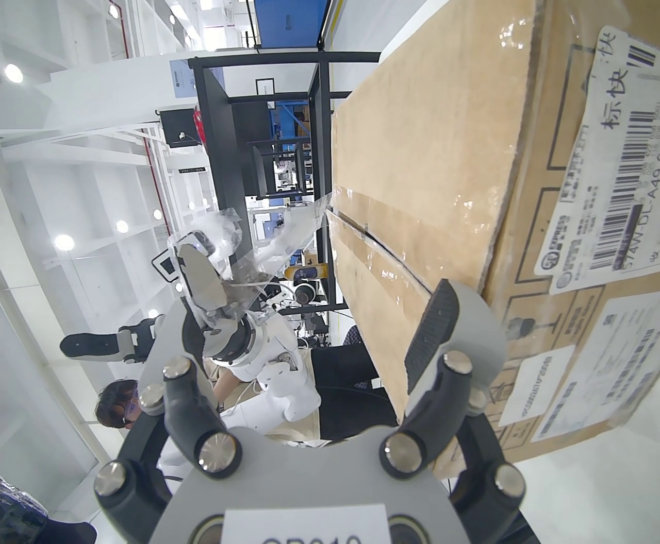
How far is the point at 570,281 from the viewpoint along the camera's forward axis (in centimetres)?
10.1

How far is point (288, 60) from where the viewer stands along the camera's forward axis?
64.1 centimetres

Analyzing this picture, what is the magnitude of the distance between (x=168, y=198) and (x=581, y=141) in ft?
19.598

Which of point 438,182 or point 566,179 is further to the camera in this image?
point 438,182

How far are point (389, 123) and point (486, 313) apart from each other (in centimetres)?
12.9

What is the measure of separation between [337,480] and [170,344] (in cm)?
7.0

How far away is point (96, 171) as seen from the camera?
3.741 metres

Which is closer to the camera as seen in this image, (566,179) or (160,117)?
(566,179)

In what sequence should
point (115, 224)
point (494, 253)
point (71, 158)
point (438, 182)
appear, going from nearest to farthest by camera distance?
point (494, 253), point (438, 182), point (71, 158), point (115, 224)

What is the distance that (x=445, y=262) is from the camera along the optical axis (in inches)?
4.42

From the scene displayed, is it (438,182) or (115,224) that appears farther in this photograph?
(115,224)

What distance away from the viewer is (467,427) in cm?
7.3

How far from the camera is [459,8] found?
8.2cm

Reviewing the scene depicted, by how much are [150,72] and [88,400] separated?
162.18 inches

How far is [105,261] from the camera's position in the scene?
3.714 meters

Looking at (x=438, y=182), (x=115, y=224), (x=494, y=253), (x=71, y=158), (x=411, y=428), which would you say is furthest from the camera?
(x=115, y=224)

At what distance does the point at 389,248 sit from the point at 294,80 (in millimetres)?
4503

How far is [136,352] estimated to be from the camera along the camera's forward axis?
0.228 m

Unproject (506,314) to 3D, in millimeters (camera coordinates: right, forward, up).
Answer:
(75, 99, -19)

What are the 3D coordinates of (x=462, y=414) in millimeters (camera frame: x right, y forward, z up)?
(37, 65, -39)

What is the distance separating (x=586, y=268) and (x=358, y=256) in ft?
0.530

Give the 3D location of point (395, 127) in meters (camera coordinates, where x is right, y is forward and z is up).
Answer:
(0.043, 0.147, 0.084)

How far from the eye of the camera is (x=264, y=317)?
35.5cm
